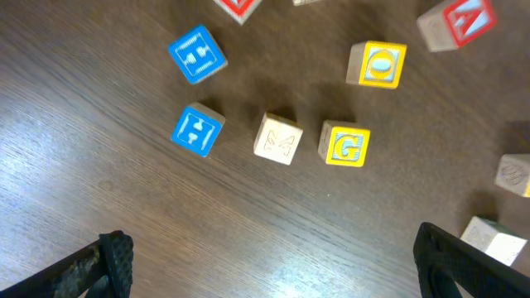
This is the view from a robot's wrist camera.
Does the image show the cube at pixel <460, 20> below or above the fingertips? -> The cube at pixel <460, 20> appears above the fingertips in the image.
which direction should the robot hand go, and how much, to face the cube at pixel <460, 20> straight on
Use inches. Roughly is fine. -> Approximately 5 inches right and 3 inches up.
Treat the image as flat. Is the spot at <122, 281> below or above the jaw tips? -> The spot at <122, 281> appears below the jaw tips in the image.
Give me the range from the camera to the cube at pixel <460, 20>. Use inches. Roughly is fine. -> 7 inches, roughly.
